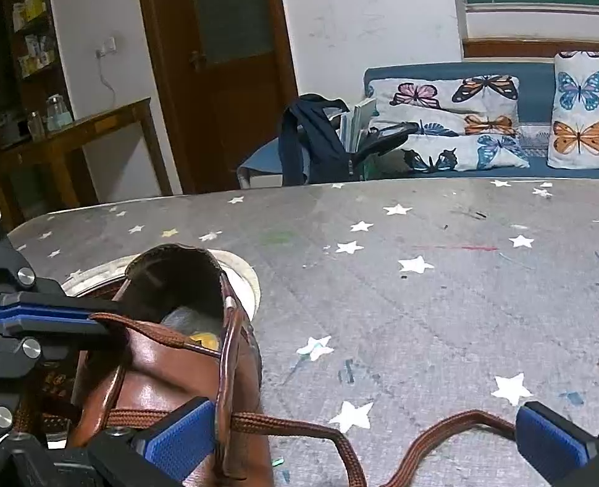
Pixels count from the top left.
Query: Compute the depth of the spot at (x=265, y=280) in camera coordinates. [metres]
Result: Roughly 0.40 metres.
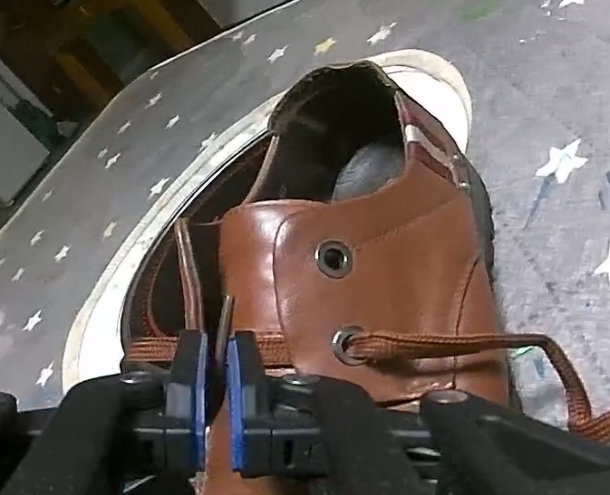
Query: Compute the depth of the spot at (x=547, y=233) in camera coordinates. [metres]
Result: Roughly 0.26 metres.
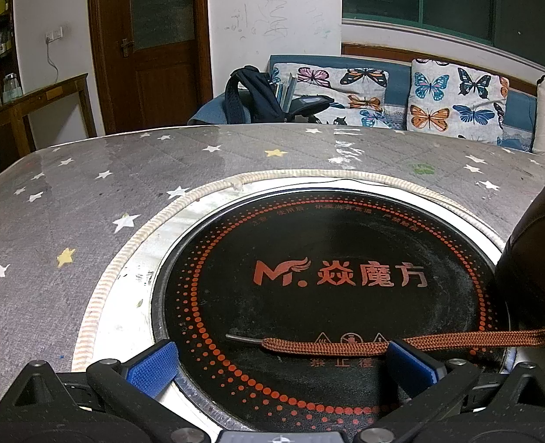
Query: Compute the depth of the spot at (x=280, y=42) in camera coordinates. [metres]
Result: Roughly 1.72 metres.
